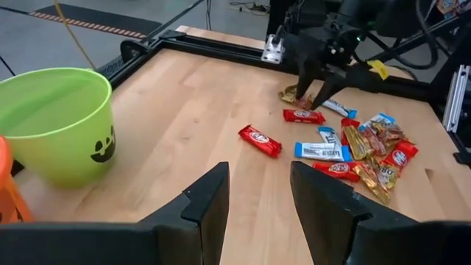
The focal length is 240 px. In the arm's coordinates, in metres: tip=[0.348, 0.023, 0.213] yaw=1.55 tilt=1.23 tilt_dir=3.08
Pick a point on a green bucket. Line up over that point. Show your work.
Green bucket: at (54, 121)
Spot straight below the gripper: below the image
Offset right in the image ≈ -0.274 m
Offset up in the image ≈ 0.218 m
Image right, in the arm's axes = (cos(yaw), sin(yaw)) = (cos(1.55), sin(1.55)) = (0.021, 1.000)
Image up, in the arm's axes = (-sin(yaw), cos(yaw)) = (-1.000, 0.021)
Move = offset right × image right + offset up × image up = -0.274 × (0.021, 1.000) + 0.218 × (-1.000, 0.021) = (-0.224, -0.269) m
Target = tip + move = (0.348, 0.023) + (-0.224, -0.269) = (0.124, -0.246) m
Distance to move = √((-0.224)² + (-0.269)²) = 0.350 m
Already lined up (within 0.02 m)? 0.350 ≥ 0.02, so no
